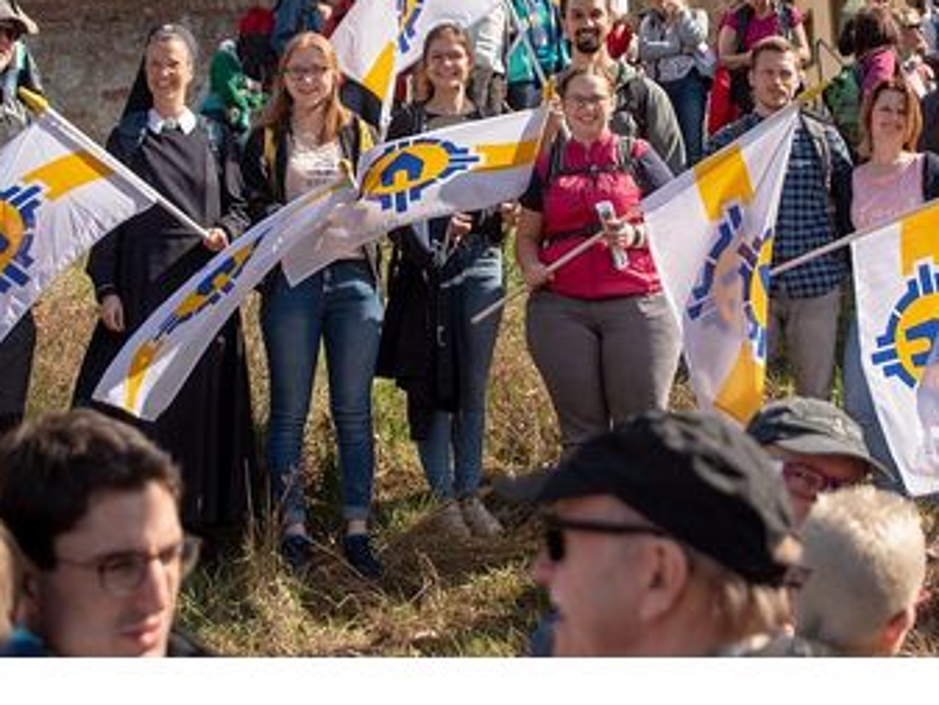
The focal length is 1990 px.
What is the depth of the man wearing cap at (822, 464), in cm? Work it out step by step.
Opposite edges: (787, 397), (836, 491)
True size: about 24.0 cm
Apparent size = sqrt((836 - 787)^2 + (491 - 397)^2) = 106 px
Distance from the camera = focal length * true size / apparent size = 1990 * 24.0 / 106 = 450.6 cm
